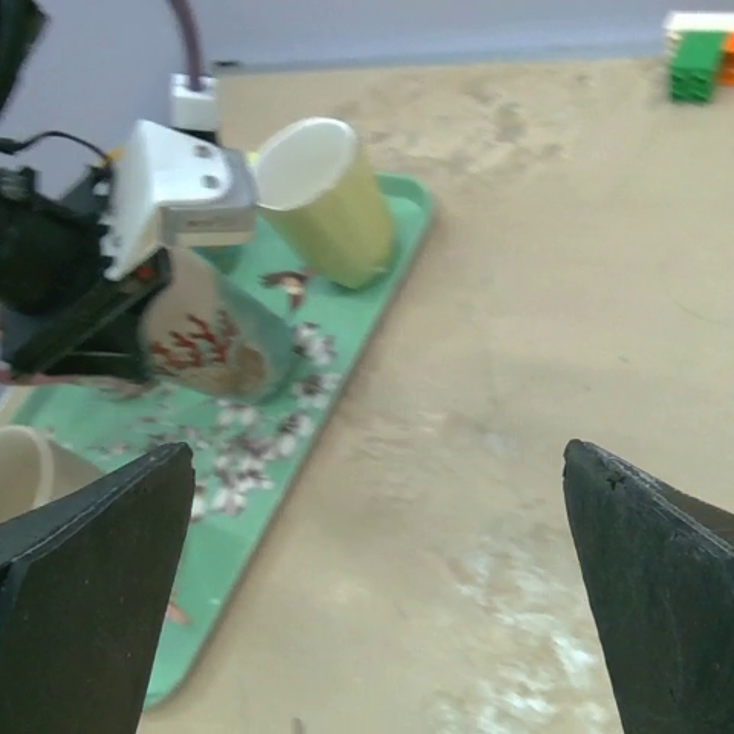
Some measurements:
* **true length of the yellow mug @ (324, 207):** 127 mm
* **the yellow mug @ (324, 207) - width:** 78 mm
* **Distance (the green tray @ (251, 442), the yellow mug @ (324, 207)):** 183 mm
